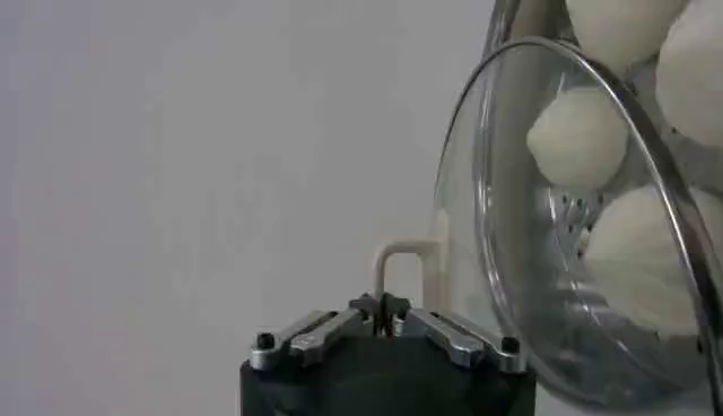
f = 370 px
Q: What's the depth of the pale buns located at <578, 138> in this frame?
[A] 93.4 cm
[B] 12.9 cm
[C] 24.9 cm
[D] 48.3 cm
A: [C] 24.9 cm
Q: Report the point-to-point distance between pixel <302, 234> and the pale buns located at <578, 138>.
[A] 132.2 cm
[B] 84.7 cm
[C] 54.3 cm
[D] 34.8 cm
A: [D] 34.8 cm
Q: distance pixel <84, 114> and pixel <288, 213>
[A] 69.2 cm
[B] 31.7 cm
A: [B] 31.7 cm
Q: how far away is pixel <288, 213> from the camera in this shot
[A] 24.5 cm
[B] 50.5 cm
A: [B] 50.5 cm
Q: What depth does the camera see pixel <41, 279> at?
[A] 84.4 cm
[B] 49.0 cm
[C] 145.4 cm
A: [B] 49.0 cm
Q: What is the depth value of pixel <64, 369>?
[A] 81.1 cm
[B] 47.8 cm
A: [B] 47.8 cm
